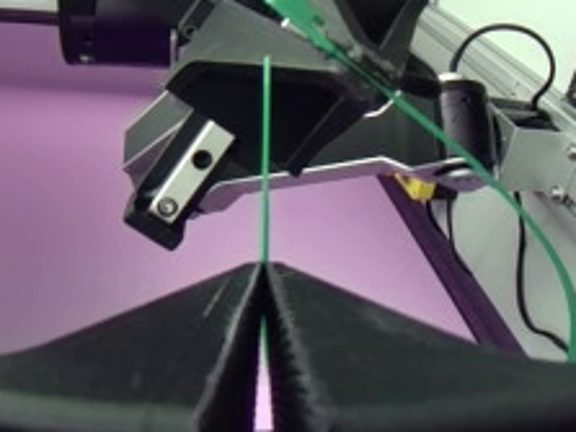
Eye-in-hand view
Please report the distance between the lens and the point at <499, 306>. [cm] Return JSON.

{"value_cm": 59.5}

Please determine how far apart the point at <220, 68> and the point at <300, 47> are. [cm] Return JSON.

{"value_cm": 3.8}

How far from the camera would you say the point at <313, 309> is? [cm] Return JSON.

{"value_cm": 7.9}

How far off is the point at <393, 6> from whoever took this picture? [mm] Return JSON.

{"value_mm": 161}

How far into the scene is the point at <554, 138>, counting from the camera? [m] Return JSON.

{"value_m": 0.438}

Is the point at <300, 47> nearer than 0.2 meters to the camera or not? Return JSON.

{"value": true}

